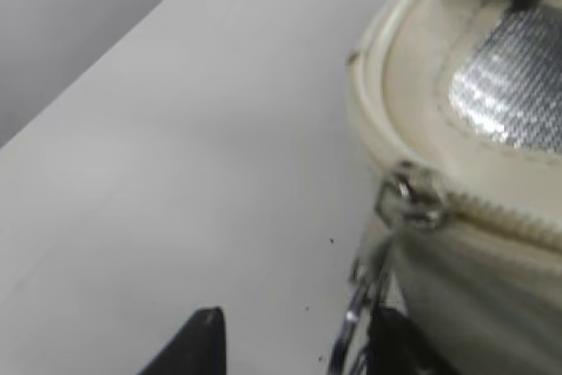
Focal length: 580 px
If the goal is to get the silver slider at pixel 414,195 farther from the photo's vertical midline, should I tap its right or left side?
Left
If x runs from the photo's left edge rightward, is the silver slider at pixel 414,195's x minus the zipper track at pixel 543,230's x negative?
Yes
